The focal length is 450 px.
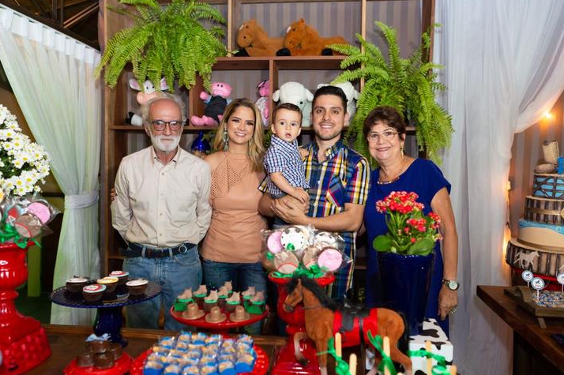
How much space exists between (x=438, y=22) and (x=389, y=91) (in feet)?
2.21

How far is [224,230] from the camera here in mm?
2462

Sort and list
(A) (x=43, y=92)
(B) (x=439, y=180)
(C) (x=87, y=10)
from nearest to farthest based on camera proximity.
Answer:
(B) (x=439, y=180), (A) (x=43, y=92), (C) (x=87, y=10)

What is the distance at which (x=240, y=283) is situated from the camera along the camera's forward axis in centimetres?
250

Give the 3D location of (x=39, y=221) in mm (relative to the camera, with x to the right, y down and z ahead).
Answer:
(-806, 113, 1503)

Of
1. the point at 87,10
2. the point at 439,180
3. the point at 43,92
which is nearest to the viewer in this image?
the point at 439,180

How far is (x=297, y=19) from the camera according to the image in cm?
355

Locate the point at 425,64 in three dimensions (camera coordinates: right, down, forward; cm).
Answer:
(88, -76, 279)

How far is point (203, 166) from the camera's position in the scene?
8.01 feet

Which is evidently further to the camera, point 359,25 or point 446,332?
point 359,25

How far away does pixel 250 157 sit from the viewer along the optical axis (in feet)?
8.31

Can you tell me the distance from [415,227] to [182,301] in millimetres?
931

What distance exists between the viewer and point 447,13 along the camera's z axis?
3.04 metres

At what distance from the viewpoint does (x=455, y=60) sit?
3025 millimetres

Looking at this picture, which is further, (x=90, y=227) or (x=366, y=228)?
(x=90, y=227)

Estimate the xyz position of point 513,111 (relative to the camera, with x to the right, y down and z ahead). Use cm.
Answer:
(151, -50, 297)

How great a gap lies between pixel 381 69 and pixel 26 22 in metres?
2.24

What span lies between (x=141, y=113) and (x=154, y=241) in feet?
4.65

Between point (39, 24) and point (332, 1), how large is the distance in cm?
208

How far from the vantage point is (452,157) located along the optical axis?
10.0 ft

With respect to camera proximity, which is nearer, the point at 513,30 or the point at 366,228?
the point at 366,228

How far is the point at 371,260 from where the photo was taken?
216cm

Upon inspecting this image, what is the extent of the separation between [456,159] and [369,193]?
3.76 feet
